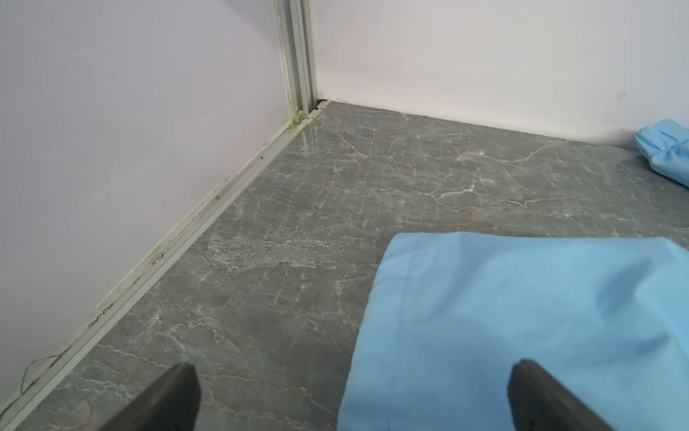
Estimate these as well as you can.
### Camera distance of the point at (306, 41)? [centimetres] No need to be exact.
44 centimetres

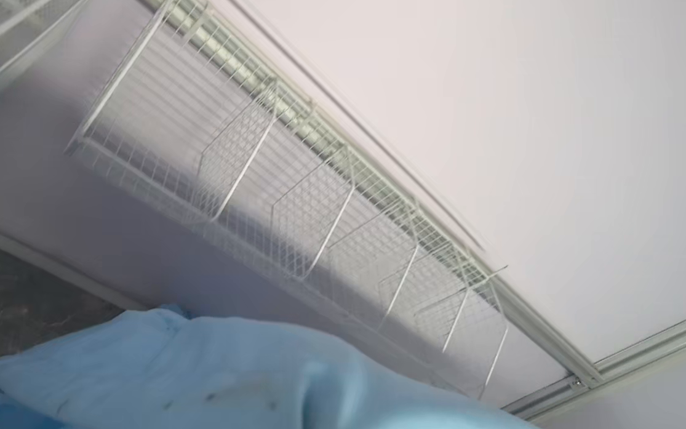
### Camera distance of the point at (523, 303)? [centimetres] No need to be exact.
72 centimetres

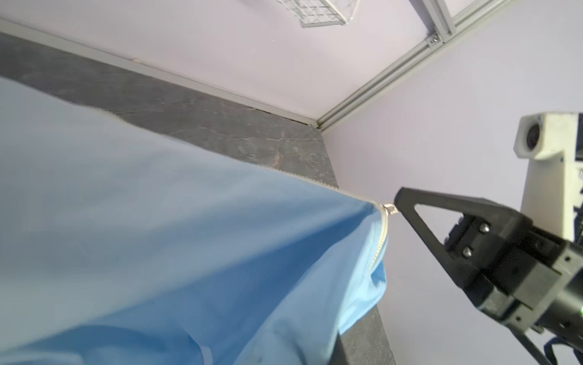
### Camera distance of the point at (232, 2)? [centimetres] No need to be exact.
41 centimetres

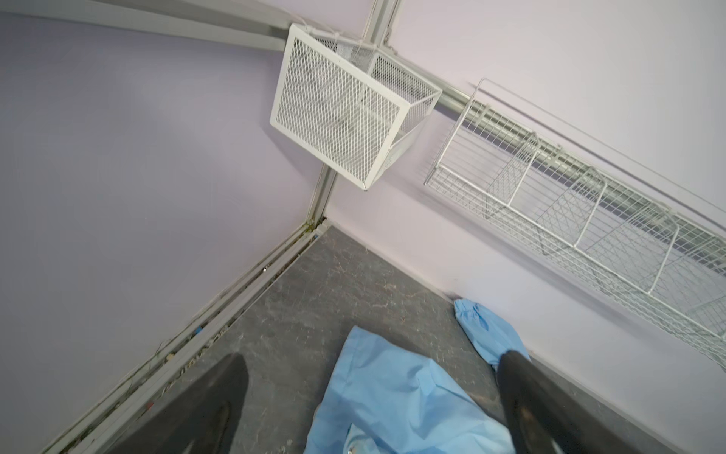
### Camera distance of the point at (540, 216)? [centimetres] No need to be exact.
52 centimetres

